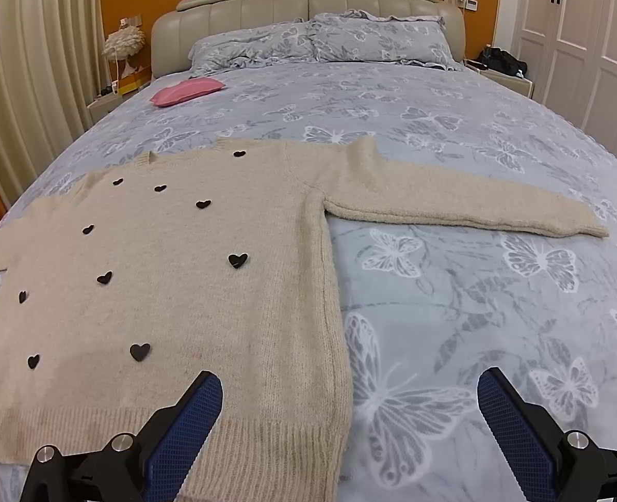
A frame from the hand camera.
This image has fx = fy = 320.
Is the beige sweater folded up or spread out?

Spread out flat

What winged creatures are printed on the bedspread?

Butterflies

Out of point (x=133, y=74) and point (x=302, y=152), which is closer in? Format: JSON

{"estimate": "point (x=302, y=152)"}

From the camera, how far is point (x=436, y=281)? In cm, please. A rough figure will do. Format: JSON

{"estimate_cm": 28}

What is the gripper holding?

The gripper is open and isn't holding anything.

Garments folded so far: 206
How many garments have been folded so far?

206 garments

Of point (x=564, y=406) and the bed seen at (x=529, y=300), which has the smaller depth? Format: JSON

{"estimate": "point (x=564, y=406)"}

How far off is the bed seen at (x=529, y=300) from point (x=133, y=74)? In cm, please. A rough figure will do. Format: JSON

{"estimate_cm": 218}

